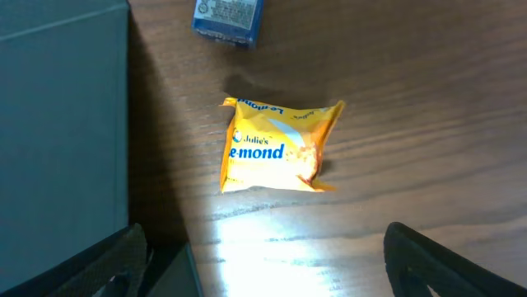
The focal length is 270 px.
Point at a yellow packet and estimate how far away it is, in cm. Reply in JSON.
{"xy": [277, 135], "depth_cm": 15.0}
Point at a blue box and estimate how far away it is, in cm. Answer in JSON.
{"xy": [226, 20], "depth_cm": 15.5}
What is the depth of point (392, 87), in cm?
17.6
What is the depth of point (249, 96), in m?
0.181
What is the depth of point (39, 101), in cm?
15.8
